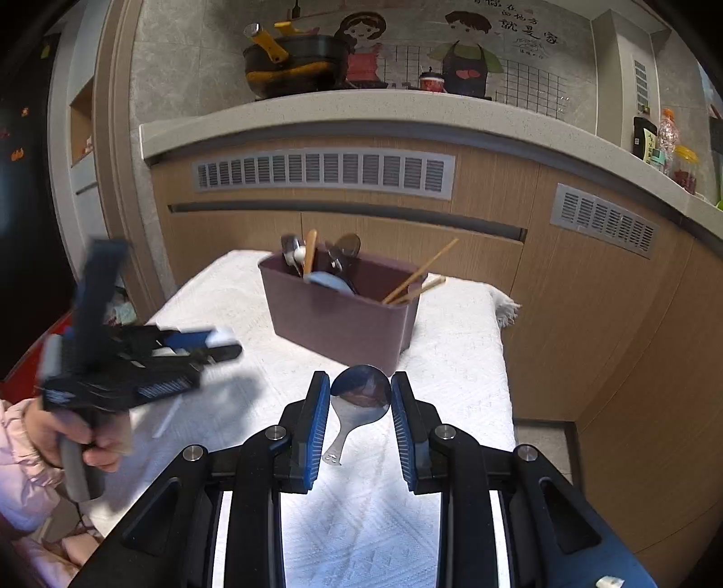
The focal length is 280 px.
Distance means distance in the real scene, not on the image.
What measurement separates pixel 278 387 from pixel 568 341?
621 millimetres

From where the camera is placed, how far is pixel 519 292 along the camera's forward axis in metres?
0.496

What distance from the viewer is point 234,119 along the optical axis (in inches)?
16.75

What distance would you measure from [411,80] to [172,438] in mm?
1141

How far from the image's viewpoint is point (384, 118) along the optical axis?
1.236 feet

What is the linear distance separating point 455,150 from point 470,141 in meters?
0.032

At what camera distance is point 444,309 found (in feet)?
1.414

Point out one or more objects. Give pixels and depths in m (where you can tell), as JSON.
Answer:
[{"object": "pot", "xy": [298, 64]}, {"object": "white cloth", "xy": [457, 335], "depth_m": 0.378}, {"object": "metal spoon", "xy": [359, 396], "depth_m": 0.116}]

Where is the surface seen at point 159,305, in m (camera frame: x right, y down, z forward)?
(-0.639, -0.007, 0.721)

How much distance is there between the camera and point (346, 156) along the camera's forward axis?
17.74 inches

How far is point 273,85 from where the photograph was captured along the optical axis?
1.771 ft

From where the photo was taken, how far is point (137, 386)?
0.116 m

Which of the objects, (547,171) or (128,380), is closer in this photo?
(128,380)

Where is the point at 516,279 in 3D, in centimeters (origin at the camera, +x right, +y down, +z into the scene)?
(30.8, -5.4, 48.4)

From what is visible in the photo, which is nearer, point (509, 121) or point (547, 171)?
point (509, 121)

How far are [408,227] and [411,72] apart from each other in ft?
2.391

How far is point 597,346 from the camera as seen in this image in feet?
1.621

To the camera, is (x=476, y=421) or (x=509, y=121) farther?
(x=509, y=121)
